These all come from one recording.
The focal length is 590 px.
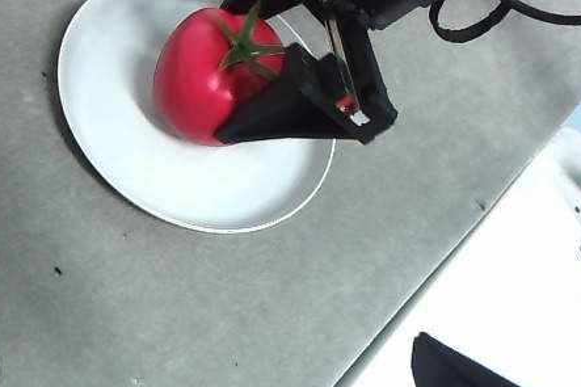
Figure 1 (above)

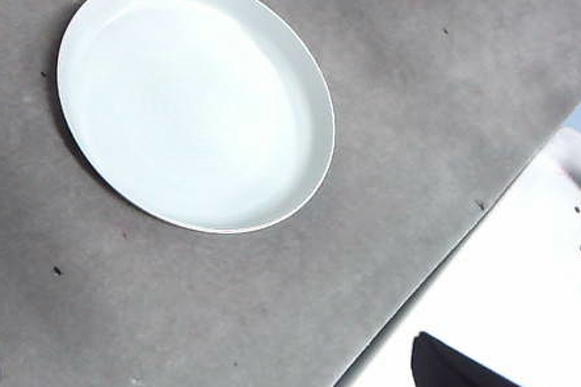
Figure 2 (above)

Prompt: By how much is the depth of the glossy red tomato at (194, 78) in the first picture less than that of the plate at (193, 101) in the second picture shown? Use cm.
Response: 5.8

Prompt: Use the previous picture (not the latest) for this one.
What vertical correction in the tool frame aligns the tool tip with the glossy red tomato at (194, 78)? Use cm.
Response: up by 2.3

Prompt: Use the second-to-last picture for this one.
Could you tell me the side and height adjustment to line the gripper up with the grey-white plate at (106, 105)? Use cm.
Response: left by 6.2; up by 0.3

